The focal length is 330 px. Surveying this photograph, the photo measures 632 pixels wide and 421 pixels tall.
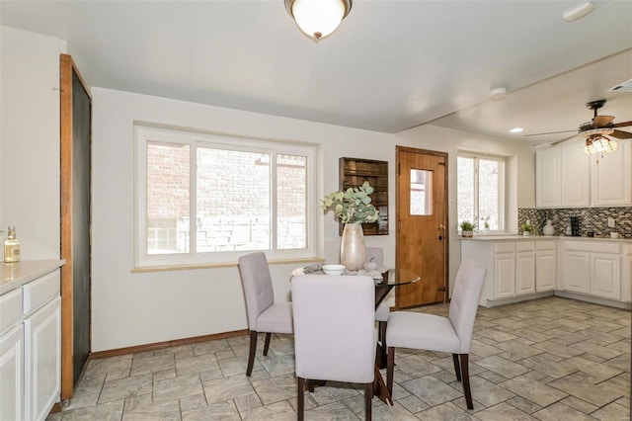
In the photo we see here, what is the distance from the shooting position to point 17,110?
1915mm

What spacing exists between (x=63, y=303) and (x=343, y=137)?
3054mm

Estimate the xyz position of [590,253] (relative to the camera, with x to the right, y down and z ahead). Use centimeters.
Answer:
(380, 60, 452)

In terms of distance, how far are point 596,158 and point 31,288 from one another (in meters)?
6.25

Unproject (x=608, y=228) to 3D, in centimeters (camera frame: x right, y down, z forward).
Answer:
(428, 27, 477)

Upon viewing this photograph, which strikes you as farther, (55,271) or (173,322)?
(173,322)

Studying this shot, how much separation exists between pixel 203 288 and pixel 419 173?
3076 mm

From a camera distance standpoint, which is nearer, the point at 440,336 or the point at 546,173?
the point at 440,336

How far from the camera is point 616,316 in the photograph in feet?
12.9

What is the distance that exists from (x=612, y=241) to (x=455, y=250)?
1.94 m

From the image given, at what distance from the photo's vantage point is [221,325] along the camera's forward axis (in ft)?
10.6

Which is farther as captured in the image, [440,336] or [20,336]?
[440,336]

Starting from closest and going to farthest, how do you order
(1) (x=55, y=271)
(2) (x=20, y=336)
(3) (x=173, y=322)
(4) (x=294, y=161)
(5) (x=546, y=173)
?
1. (2) (x=20, y=336)
2. (1) (x=55, y=271)
3. (3) (x=173, y=322)
4. (4) (x=294, y=161)
5. (5) (x=546, y=173)

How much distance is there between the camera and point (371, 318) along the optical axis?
5.66 feet

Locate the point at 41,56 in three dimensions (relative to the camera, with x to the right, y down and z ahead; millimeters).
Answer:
(-1659, -930, 1974)

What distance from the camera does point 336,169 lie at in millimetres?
3844

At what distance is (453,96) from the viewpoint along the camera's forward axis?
292cm

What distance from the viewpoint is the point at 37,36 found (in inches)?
77.4

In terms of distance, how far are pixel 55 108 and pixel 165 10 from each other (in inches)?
37.1

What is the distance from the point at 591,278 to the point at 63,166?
6039mm

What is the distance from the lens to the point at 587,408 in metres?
2.04

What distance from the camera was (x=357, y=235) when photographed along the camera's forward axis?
7.75 feet

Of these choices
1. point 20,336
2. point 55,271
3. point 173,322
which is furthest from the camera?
point 173,322
